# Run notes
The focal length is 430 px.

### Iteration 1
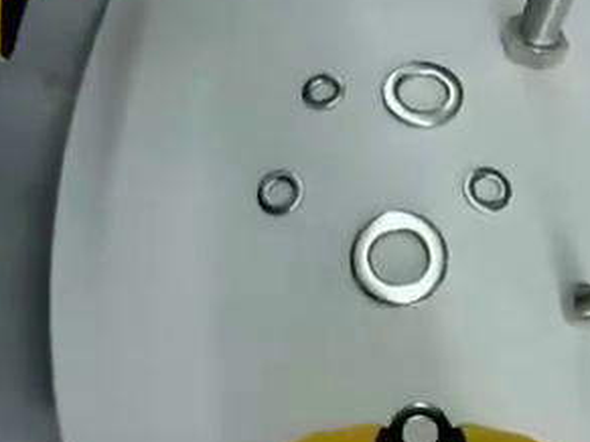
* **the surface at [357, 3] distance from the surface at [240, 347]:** 177 mm.
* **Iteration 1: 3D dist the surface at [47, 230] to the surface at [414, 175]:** 193 mm.
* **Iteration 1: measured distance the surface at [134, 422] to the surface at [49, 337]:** 69 mm.

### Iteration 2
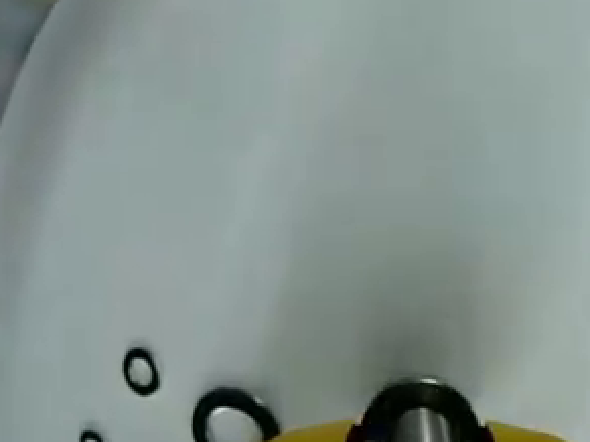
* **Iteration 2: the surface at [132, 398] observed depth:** 155 mm.

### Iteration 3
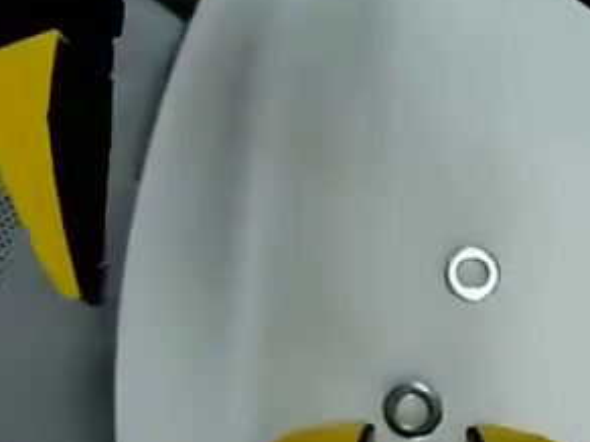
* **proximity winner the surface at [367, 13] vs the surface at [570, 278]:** The surface at [570, 278].
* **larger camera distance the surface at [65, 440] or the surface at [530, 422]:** The surface at [65, 440].

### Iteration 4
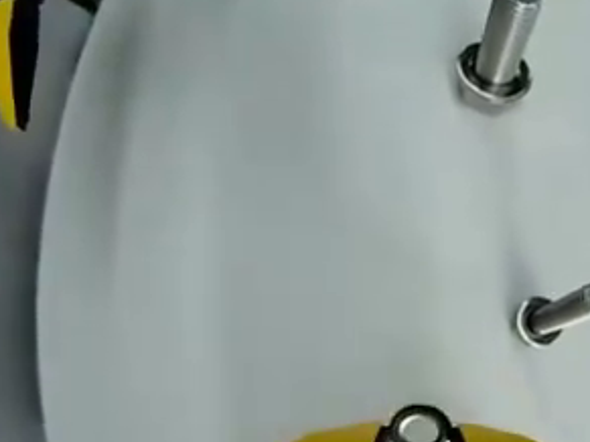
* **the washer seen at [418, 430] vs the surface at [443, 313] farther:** The surface at [443, 313].
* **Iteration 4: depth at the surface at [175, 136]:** 217 mm.
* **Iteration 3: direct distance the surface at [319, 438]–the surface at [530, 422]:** 76 mm.
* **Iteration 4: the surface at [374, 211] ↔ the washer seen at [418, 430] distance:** 93 mm.
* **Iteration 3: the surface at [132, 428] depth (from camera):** 156 mm.
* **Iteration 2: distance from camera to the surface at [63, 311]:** 170 mm.
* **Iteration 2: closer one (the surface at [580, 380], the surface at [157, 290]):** The surface at [580, 380].
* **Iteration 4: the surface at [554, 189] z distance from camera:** 166 mm.
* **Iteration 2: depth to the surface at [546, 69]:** 132 mm.
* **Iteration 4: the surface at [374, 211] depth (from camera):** 180 mm.
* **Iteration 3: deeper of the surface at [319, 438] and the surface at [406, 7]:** The surface at [406, 7].
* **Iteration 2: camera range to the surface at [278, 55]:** 159 mm.
